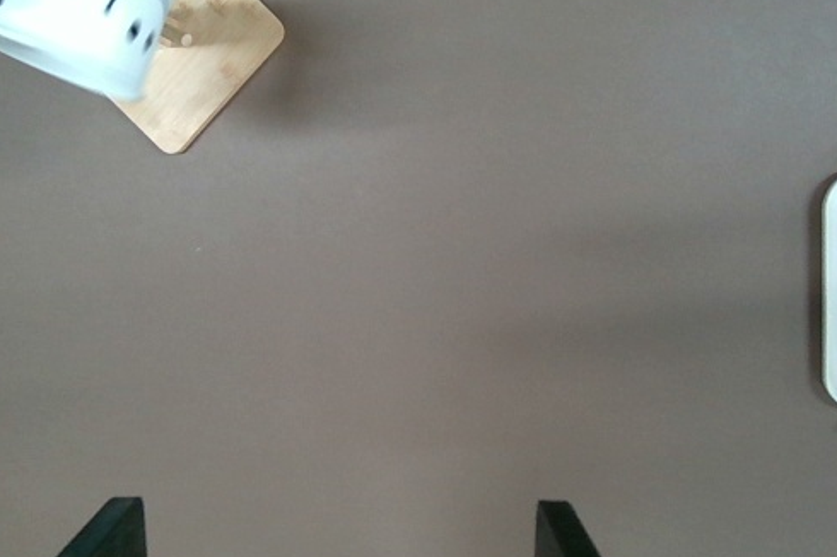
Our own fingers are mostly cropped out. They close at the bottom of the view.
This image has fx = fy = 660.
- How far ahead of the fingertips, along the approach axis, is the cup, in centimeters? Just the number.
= 17.7
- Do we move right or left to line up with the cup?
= left
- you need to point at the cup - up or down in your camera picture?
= up
